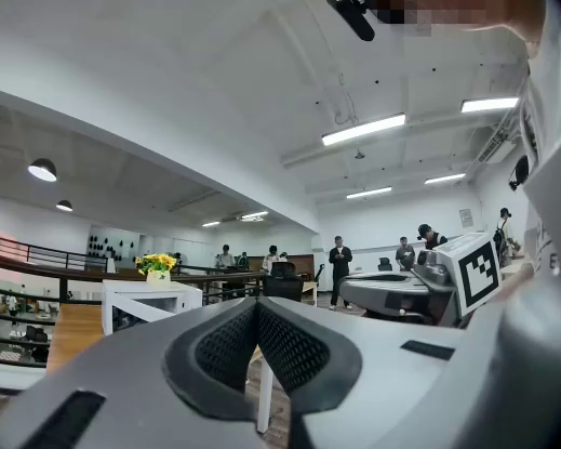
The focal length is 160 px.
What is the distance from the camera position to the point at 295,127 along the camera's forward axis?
2.862m

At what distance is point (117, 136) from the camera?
2.806ft

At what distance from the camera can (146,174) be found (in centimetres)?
303.9

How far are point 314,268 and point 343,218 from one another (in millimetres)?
2041

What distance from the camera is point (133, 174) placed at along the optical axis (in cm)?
292.1

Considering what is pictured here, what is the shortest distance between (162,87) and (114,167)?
9.337 feet

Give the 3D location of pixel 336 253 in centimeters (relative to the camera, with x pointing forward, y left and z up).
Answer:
(391.8, -137.2, -71.0)

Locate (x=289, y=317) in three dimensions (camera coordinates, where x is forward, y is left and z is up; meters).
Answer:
(0.077, -0.005, -0.047)

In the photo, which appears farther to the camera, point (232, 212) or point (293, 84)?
point (232, 212)

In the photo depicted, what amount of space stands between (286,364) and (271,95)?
2991mm

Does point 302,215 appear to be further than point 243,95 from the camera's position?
Yes

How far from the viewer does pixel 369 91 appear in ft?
6.603

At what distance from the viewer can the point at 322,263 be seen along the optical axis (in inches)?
216.26

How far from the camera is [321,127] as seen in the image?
9.464ft

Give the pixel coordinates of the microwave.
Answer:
(146,304)

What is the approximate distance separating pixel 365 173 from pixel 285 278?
407.0cm

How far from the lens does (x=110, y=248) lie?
4.065 meters

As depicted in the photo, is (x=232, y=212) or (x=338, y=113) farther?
(x=232, y=212)
